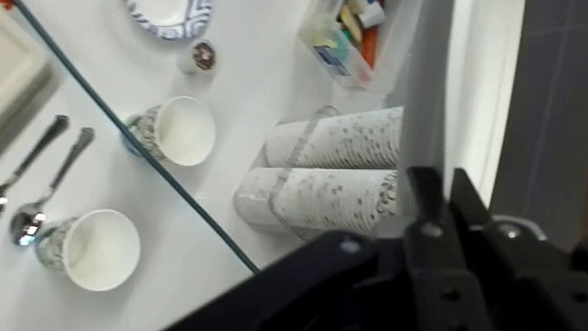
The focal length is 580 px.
Guess how far the surface at (x=262, y=47) is from the lens.
A) 1814 millimeters
B) 998 millimeters

B) 998 millimeters

The surface at (x=445, y=152) or the surface at (x=109, y=317), farther from camera?
A) the surface at (x=445, y=152)
B) the surface at (x=109, y=317)

B) the surface at (x=109, y=317)

how far between the surface at (x=516, y=129) and the surface at (x=109, y=317)
A) 373 millimeters
B) 219 millimeters
C) 634 millimeters
D) 1079 millimeters

C) 634 millimeters

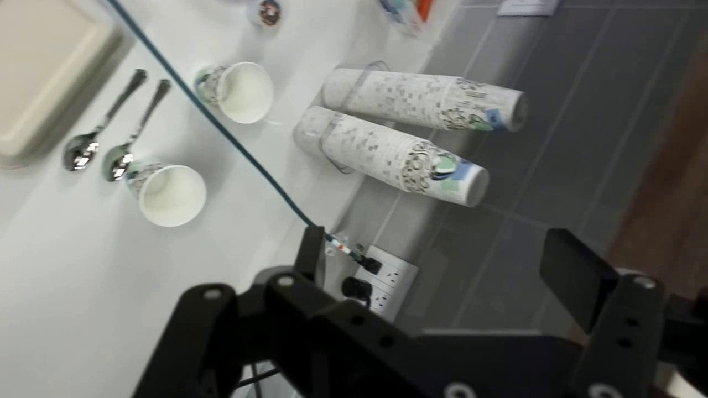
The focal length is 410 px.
Guess how far the tabletop at (x=111, y=265) is from the lens.
A) 637 millimeters
B) 1373 millimeters

A) 637 millimeters

how far between the surface at (x=172, y=131) and the tabletop at (x=111, y=265)
A) 231 millimeters
B) 57 millimeters
C) 145 millimeters
D) 91 millimeters

A) 231 millimeters

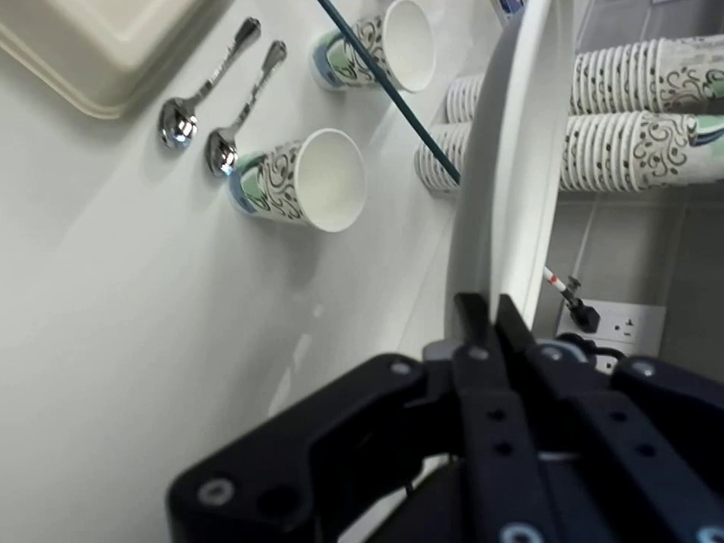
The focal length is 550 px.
Guess how far the smooth white worktop at (x=81, y=339) is from the lens.
A) 209 millimeters
B) 434 millimeters
C) 100 millimeters

B) 434 millimeters

how far between the patterned white paper cup at (x=297, y=182) and the smooth white worktop at (x=81, y=339)
A) 207 millimeters
B) 47 millimeters
C) 99 millimeters

A) 207 millimeters

